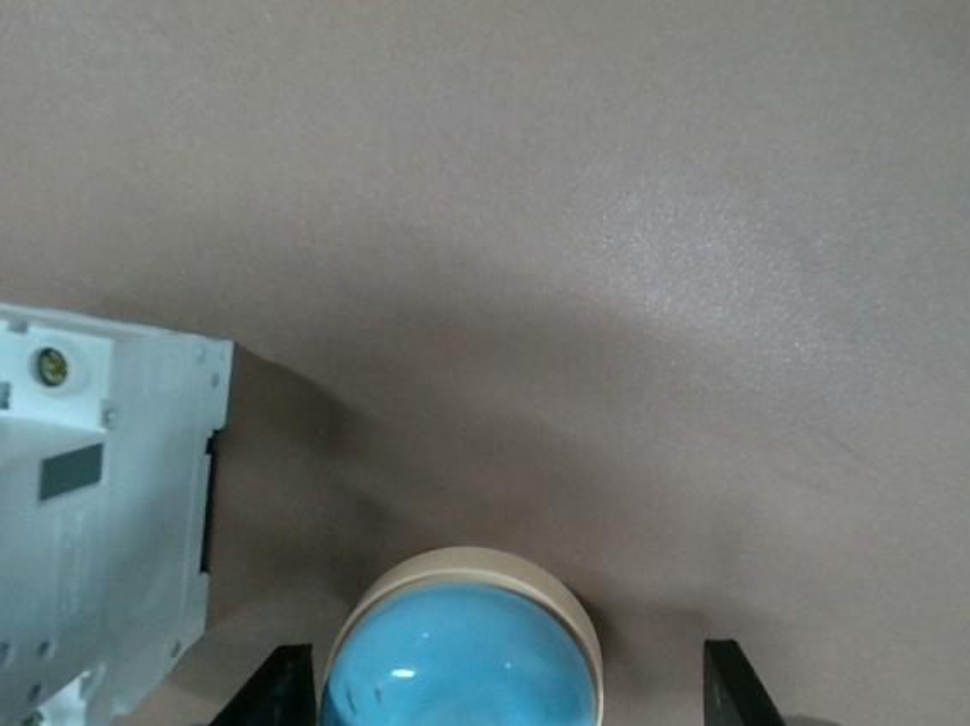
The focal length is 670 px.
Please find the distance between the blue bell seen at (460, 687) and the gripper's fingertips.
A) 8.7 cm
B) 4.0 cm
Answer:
B
